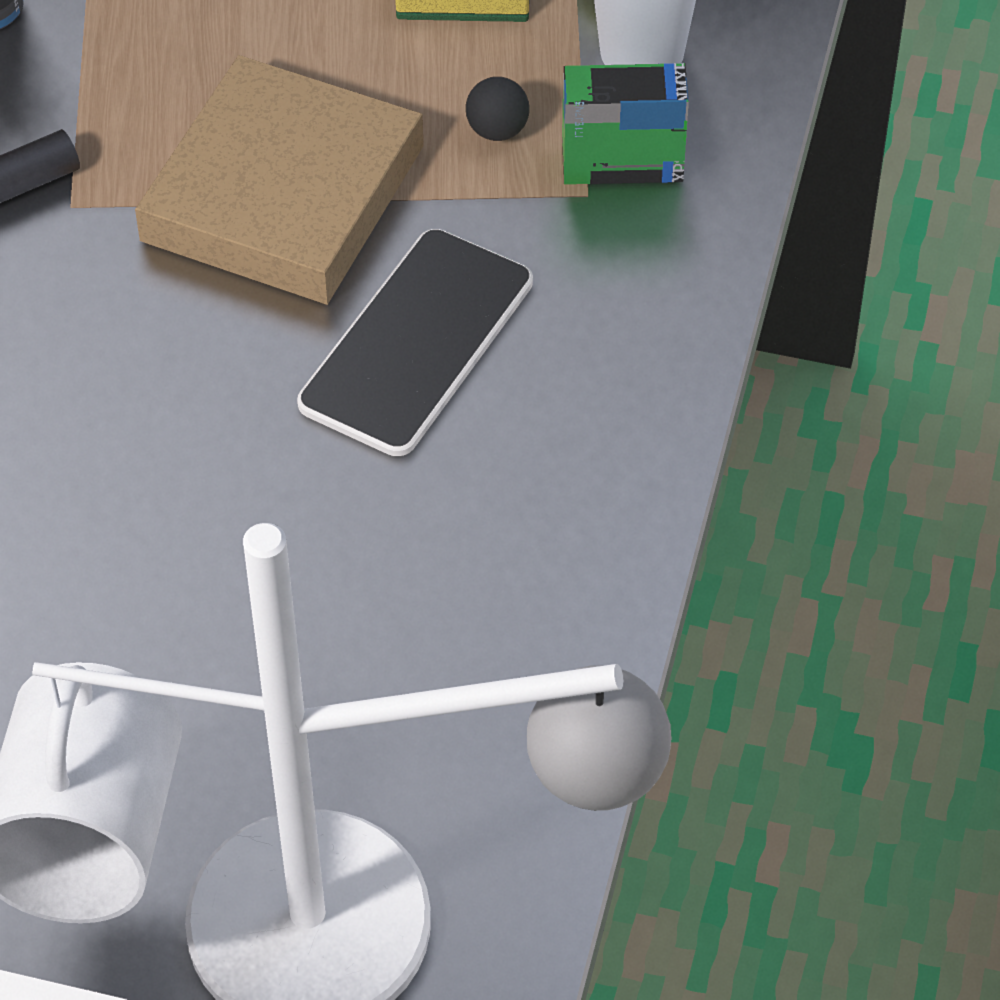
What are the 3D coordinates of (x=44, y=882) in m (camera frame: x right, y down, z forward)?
(-0.223, 0.188, 1.487)

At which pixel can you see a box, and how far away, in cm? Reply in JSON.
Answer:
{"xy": [281, 179], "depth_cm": 183.2}

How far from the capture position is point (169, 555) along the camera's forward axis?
170.9 centimetres

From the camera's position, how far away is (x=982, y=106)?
123.74 inches

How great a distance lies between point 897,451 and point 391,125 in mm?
1132

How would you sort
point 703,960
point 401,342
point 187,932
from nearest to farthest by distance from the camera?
1. point 187,932
2. point 401,342
3. point 703,960

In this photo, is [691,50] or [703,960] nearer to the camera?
[691,50]

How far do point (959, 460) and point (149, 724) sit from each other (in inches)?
60.32

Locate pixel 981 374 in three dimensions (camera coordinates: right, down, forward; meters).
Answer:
(0.466, -0.122, 2.936)

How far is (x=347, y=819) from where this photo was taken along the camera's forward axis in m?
1.593

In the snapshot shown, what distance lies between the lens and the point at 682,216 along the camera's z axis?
1.855 metres

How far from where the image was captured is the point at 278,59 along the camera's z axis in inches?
76.09

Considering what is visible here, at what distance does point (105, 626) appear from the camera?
5.515 ft

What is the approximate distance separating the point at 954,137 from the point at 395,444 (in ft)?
4.956

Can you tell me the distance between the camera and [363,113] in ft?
6.114

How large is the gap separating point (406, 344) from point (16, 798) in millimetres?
460

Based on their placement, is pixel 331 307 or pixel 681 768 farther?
pixel 681 768

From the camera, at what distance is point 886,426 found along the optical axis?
2.900m
